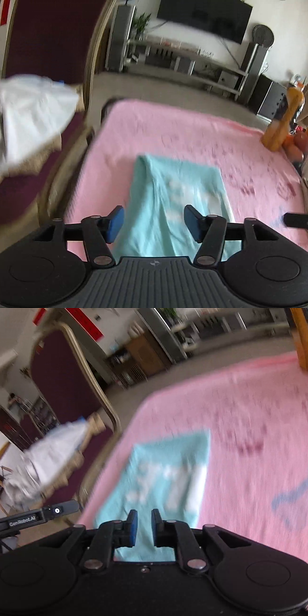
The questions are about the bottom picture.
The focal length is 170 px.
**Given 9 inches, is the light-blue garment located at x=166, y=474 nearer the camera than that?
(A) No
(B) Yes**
(A) No

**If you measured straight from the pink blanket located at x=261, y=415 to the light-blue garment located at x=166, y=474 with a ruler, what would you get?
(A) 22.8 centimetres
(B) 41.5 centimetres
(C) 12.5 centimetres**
(A) 22.8 centimetres

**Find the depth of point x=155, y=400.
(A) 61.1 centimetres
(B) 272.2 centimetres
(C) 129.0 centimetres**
(A) 61.1 centimetres

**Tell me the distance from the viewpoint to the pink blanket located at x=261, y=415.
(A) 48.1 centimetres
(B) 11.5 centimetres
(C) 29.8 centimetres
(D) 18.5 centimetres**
(C) 29.8 centimetres

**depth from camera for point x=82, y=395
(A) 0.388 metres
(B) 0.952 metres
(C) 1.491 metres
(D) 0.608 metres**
(D) 0.608 metres

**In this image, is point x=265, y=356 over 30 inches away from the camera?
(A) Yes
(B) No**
(A) Yes

